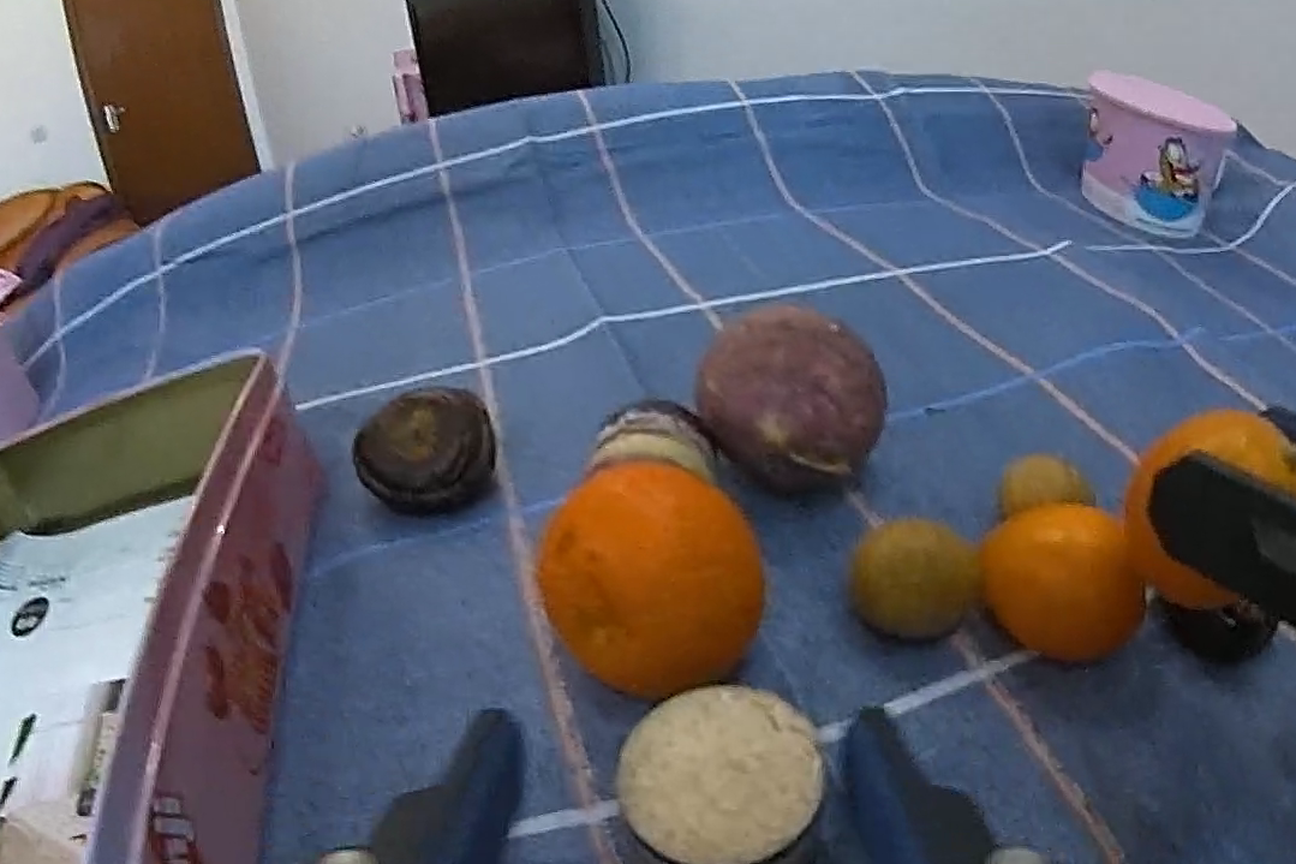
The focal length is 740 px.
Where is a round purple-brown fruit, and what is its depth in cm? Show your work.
Position in the image: (789, 395)
Opposite edges: (702, 354), (877, 442)
Size in pixels = √((877 − 702)² + (442 − 354)²) = 196 px
Physical size ≈ 4.9 cm
Distance from the camera = focal length × physical size ÷ size in pixels = 740 × 4.9 ÷ 196 = 18.5 cm
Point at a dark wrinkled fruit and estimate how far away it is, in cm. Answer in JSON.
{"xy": [423, 450], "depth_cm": 19.4}
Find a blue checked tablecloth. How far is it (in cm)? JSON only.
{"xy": [943, 284], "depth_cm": 28.8}
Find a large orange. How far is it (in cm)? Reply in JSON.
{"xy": [651, 572], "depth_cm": 13.1}
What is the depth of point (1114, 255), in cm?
31.5
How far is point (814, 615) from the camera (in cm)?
16.6
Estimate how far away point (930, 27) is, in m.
0.969
